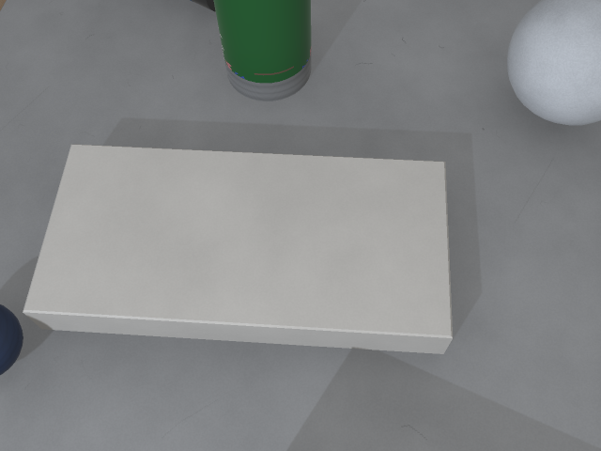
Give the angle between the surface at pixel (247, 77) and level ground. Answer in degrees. roughly 89°
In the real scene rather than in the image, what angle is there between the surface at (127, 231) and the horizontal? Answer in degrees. roughly 0°
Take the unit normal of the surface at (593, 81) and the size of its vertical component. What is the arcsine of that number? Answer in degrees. roughly 26°
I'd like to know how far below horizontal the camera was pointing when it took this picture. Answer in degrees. roughly 62°
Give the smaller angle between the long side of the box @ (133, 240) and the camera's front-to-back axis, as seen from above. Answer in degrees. roughly 84°
